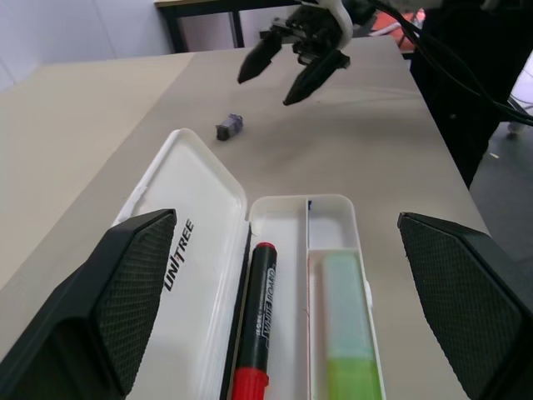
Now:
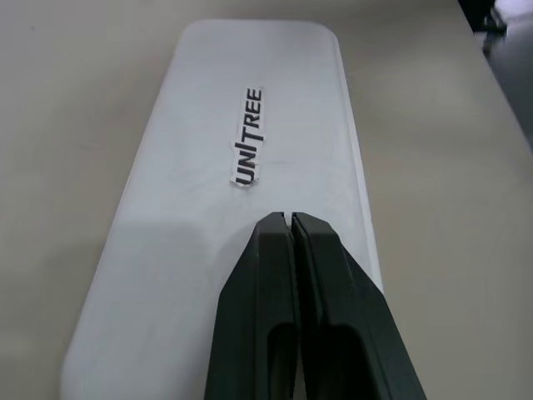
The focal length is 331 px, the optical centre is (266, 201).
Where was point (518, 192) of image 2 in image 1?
hidden
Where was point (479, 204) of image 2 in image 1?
hidden
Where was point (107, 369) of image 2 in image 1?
out of view
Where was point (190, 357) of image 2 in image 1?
out of view
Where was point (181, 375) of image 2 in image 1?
out of view
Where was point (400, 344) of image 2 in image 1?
on the gripper
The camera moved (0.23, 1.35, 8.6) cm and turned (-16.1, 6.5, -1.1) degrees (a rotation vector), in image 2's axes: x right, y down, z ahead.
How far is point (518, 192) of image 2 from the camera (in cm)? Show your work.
Same point in image 1: hidden, so can't triangulate
Depth ≈ 14.6 cm
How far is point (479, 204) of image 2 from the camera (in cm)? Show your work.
Same point in image 1: hidden, so can't triangulate
Depth ≈ 13.9 cm
